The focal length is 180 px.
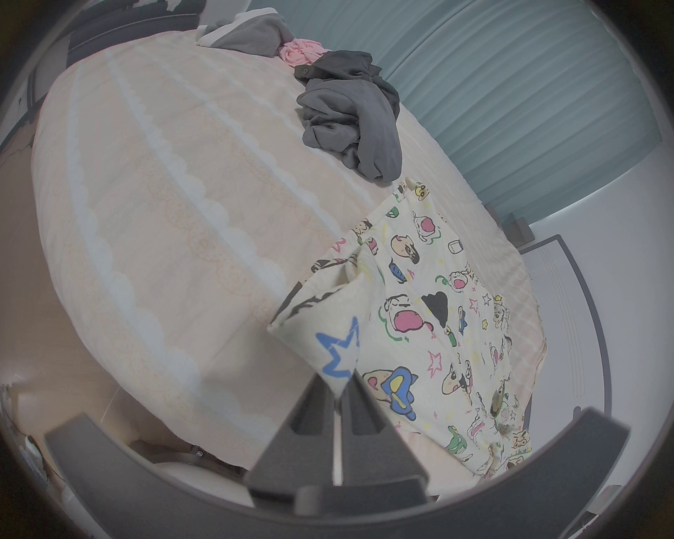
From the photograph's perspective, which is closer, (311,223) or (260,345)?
(260,345)

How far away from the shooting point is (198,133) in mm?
119

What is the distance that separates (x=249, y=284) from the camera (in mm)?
109

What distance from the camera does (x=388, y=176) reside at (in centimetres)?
22.7

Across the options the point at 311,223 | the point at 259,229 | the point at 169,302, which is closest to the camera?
the point at 169,302

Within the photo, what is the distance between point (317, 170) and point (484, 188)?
174.1 cm

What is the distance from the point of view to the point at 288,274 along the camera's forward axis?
0.126 metres

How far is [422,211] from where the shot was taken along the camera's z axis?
25.8 centimetres

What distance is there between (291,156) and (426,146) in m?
0.733

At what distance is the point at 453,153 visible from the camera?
44.51 inches

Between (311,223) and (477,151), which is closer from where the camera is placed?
(311,223)

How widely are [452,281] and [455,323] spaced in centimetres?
7.1

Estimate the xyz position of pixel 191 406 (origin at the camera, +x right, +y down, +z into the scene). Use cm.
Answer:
(-8.4, 7.9, 7.2)

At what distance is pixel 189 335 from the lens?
3.24 inches

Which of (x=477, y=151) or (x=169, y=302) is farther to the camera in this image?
(x=477, y=151)

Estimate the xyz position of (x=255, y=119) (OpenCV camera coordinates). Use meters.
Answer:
(-0.094, -0.175, 0.163)

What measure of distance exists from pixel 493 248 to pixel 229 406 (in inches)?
37.23

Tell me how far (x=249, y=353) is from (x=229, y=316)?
0.99 inches

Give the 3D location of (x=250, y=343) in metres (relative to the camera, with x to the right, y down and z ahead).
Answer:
(-0.052, 0.044, 0.098)

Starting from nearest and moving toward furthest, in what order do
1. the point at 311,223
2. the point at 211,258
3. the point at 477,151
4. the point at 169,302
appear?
the point at 169,302 → the point at 211,258 → the point at 311,223 → the point at 477,151

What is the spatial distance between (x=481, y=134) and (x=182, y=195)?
1.722 m

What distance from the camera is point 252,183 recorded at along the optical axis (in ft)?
0.443

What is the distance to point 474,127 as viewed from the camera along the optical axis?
91.0 centimetres
